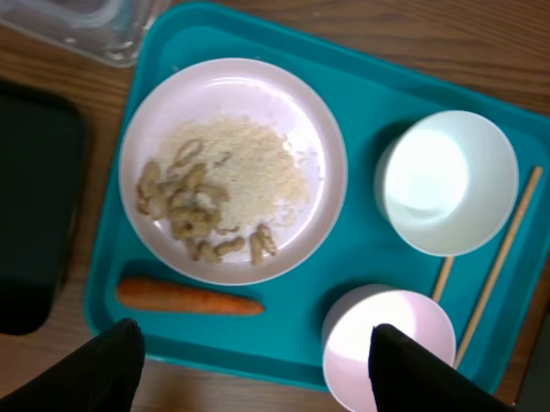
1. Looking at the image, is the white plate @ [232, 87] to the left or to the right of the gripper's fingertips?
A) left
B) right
A
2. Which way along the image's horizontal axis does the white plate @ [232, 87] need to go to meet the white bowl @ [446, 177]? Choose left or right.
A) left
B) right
B
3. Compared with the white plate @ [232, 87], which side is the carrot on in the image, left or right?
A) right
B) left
B
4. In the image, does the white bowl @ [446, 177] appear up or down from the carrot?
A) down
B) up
B
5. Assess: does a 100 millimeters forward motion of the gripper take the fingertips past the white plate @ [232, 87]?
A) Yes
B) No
B
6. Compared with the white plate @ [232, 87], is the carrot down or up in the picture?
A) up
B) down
B
